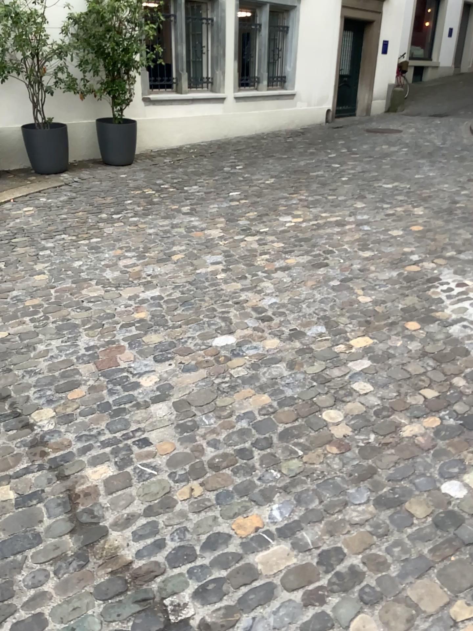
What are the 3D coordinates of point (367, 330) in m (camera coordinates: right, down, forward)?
(0.75, 0.12, 2.99)

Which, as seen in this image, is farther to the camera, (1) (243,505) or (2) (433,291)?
(2) (433,291)

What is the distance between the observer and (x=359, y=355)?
2770 mm

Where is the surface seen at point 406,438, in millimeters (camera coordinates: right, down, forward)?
(711, 541, 2174)

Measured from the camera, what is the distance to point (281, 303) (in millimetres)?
3309

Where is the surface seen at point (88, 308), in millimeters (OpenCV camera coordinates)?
(-916, -3, 3262)

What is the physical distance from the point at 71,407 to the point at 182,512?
0.83 m

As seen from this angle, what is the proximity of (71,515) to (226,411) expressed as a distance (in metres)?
0.79

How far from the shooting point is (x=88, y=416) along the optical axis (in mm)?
2338

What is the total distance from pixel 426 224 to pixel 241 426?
3.31 metres

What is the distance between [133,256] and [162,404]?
1.81 meters

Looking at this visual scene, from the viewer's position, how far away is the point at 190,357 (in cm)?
275

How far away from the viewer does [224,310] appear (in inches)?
127

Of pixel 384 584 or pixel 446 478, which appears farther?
pixel 446 478

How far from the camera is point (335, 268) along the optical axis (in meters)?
3.81

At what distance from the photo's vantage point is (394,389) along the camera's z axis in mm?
2488

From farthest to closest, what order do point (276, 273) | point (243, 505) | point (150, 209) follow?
point (150, 209)
point (276, 273)
point (243, 505)

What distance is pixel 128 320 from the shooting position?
3111 millimetres

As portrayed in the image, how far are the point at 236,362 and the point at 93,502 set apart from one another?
1058 millimetres

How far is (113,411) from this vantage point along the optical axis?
7.77ft

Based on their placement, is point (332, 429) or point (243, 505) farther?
point (332, 429)

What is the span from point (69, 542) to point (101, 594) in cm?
25

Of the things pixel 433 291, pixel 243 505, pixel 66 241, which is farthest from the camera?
pixel 66 241
